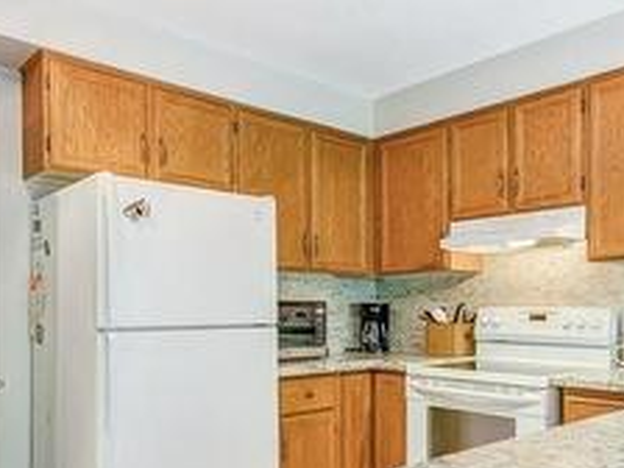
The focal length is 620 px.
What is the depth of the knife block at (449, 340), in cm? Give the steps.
Endpoints: (424, 340), (474, 340)
Real size ≈ 28.9 cm
Apparent size = 474 - 424 = 50 px
Distance = focal length × real size / apparent size = 620 × 28.9 / 50 = 358.4 cm
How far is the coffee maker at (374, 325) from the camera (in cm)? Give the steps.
Endpoints: (374, 302), (374, 353)
Real size ≈ 33.3 cm
Apparent size = 353 - 302 = 51 px
Distance = focal length × real size / apparent size = 620 × 33.3 / 51 = 404.8 cm
